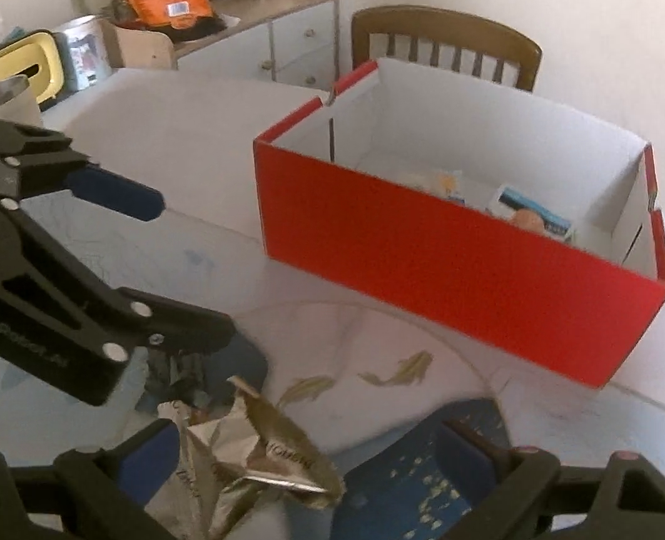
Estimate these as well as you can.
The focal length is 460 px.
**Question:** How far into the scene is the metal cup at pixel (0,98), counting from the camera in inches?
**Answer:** 15.3 inches

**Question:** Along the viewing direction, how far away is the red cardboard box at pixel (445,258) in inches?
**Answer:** 11.4 inches

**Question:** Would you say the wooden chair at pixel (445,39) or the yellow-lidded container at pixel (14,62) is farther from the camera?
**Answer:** the wooden chair

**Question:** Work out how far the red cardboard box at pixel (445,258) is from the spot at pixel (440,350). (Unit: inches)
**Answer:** 2.7 inches

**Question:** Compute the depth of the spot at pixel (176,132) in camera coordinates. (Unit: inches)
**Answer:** 22.0 inches

